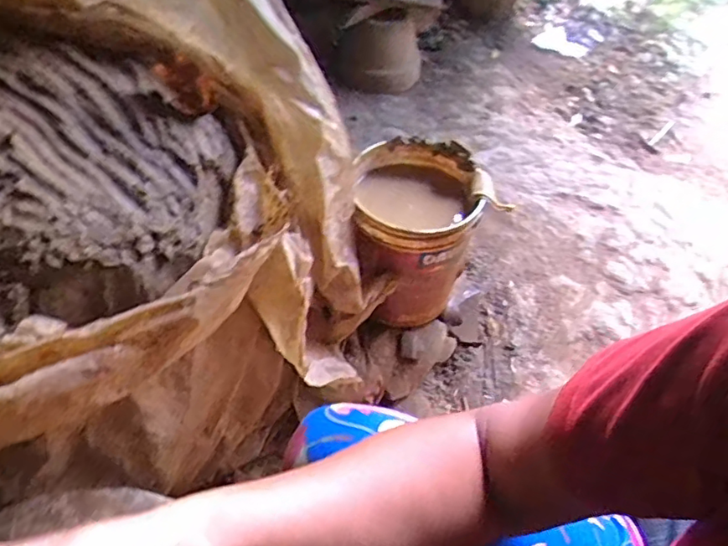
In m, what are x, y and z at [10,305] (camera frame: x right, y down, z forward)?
(-0.275, 0.025, 0.447)

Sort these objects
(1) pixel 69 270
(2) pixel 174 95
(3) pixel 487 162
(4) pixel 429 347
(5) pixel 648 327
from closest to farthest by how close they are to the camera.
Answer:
(1) pixel 69 270
(2) pixel 174 95
(4) pixel 429 347
(5) pixel 648 327
(3) pixel 487 162

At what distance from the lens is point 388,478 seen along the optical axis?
1.011ft

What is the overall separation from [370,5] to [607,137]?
57.5cm

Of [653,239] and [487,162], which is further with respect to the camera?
[487,162]

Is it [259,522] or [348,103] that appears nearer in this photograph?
[259,522]

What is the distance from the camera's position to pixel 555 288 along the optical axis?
3.025 feet

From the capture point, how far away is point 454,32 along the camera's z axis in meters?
1.34

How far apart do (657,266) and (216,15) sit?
0.75 meters

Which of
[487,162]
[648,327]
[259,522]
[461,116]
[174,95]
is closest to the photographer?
[259,522]

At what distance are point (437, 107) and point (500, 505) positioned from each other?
3.284 ft

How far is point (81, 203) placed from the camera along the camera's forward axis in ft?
1.56

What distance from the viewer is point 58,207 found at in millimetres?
461

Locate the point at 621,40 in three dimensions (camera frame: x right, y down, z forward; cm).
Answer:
(64.9, -58.6, 145.0)

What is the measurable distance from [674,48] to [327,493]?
5.345ft

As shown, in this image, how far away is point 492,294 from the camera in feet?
2.96

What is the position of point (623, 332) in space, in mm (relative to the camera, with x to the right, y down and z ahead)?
(402, 91, 889)

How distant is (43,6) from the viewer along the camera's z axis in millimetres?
548

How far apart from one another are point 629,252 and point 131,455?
0.79 m

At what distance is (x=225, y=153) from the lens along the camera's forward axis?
0.58 m

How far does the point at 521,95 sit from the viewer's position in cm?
125.6

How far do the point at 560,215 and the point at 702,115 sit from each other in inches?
25.30

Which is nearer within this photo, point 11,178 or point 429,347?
point 11,178
